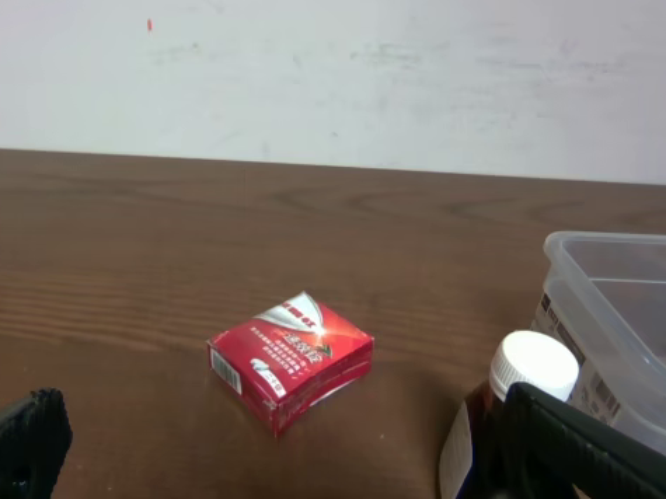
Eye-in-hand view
Query: Should someone behind the camera, looking the same way, grab the white-capped bottle near x=536, y=362 with their right or left hand if they want to reach across their body?
Result: left
Query: Would a gripper nudging the white-capped bottle near x=536, y=362 straight to the image's closest side edge push it left or right?
Result: right
